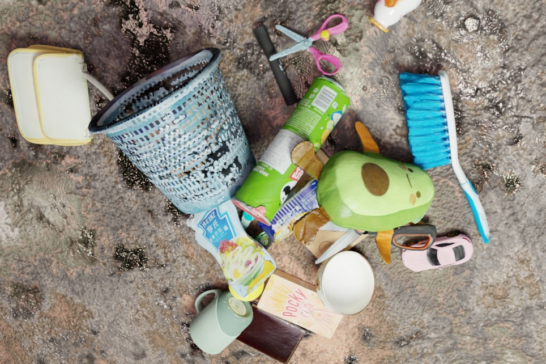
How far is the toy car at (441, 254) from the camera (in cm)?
90.6
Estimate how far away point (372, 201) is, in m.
0.739
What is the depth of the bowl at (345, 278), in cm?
93.1
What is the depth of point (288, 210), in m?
0.858
